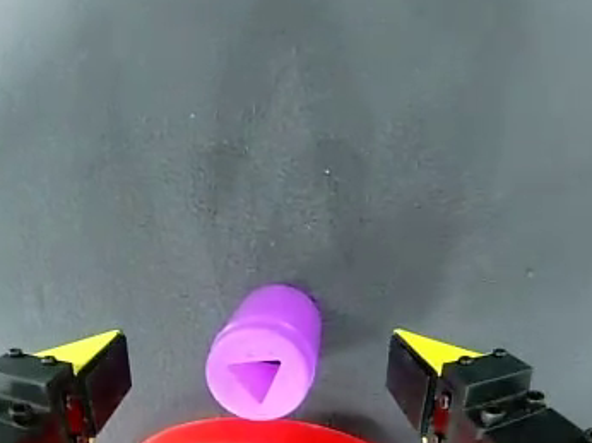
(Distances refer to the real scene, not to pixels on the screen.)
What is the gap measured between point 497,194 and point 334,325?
89 millimetres

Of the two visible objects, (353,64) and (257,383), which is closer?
(257,383)

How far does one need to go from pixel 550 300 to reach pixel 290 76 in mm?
157

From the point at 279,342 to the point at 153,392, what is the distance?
3.76 inches

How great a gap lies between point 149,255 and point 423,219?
0.118m

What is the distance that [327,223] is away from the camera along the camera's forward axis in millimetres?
145

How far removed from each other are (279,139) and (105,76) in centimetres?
9.8

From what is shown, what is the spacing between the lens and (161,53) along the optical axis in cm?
15.3

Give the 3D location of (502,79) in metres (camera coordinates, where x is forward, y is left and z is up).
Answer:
(0.139, -0.097, 0.065)

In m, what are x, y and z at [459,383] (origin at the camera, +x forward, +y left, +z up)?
(0.067, -0.036, -0.035)

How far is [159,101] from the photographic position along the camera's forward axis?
152 millimetres

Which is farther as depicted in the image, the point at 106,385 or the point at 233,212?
the point at 233,212

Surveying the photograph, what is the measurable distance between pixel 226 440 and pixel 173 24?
194 mm

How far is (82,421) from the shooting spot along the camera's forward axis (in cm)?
6.7

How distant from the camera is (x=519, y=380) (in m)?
0.065

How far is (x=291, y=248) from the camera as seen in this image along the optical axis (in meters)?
0.146

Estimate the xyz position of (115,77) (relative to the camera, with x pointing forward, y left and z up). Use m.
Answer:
(0.154, 0.089, 0.072)

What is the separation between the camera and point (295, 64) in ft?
0.484

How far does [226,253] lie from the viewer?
148mm

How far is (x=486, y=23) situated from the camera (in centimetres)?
14.0

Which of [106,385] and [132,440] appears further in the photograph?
[132,440]
